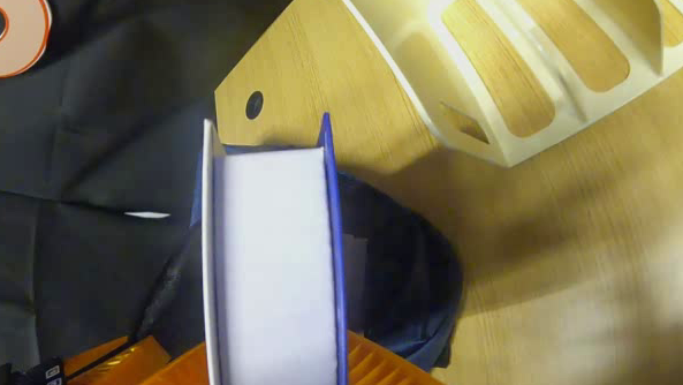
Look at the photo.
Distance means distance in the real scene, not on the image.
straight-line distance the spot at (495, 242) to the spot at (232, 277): 31.6 centimetres.
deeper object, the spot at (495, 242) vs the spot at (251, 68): The spot at (251, 68).
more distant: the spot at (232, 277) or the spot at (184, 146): The spot at (184, 146).
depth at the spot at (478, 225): 36.0 centimetres.
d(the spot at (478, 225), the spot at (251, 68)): 49.7 centimetres.
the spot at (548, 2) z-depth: 26.6 centimetres.
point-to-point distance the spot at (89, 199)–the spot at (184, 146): 26.6 centimetres.
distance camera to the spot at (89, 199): 68.2 centimetres.
